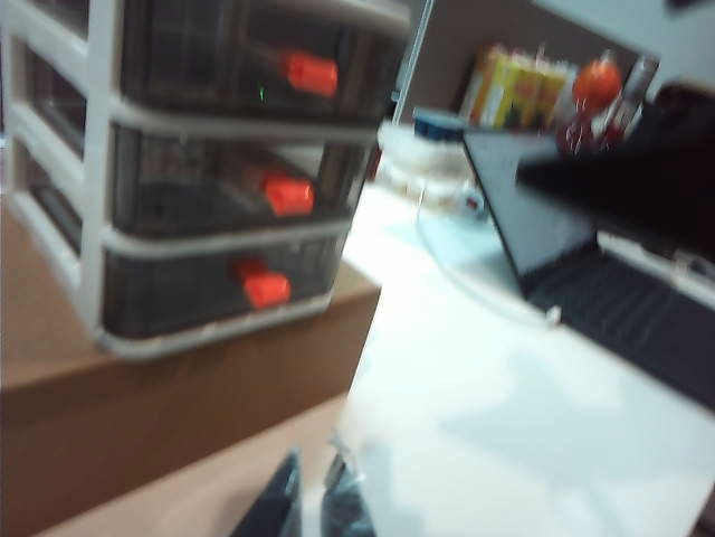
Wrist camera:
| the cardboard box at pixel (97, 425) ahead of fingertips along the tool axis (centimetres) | 10 |
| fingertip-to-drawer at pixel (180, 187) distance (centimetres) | 16 |
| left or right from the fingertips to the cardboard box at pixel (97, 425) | left |
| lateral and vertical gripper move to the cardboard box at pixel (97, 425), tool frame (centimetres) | 11 to the left, 10 down |
